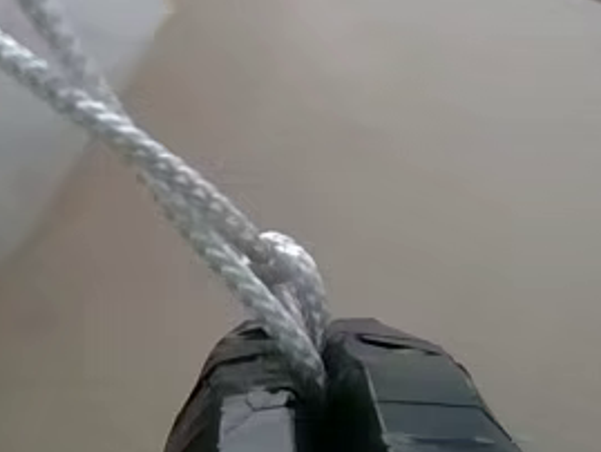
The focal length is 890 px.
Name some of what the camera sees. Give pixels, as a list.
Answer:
- white cord [117, 128]

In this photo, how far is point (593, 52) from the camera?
19.1cm

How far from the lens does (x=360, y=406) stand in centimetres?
7.3

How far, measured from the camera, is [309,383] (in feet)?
0.26

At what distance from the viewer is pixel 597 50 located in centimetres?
19.1

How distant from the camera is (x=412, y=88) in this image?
188 mm

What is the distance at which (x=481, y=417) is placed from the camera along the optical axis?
72mm

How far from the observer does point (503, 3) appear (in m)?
0.20

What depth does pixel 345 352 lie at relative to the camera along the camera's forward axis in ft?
0.27
